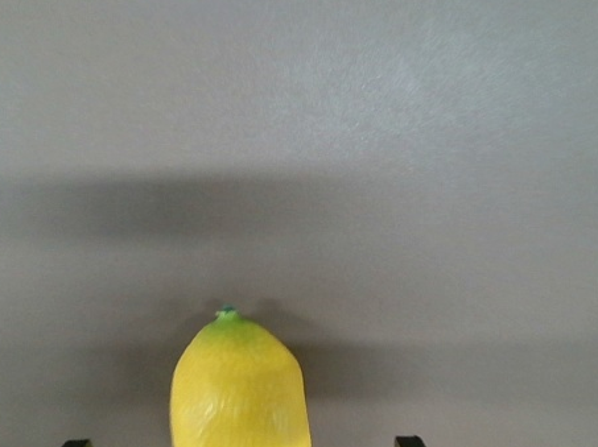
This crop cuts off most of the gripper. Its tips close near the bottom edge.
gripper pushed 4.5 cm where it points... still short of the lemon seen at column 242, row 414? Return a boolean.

False

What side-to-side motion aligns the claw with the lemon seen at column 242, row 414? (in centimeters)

left by 0.3

